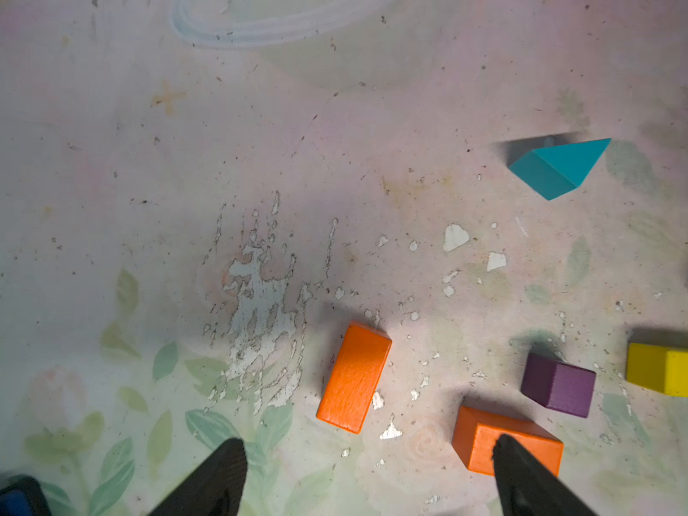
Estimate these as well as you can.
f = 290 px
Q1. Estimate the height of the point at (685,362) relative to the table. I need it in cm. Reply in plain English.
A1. It's 2.7cm up.

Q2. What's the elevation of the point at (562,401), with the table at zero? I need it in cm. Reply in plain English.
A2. It's 2.7cm up.

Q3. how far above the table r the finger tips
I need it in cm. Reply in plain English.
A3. The tips are 11.2cm up.

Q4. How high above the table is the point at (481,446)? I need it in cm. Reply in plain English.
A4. Its height is 2.7cm.

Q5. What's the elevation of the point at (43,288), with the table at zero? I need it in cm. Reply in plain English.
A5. Its height is 0.0cm.

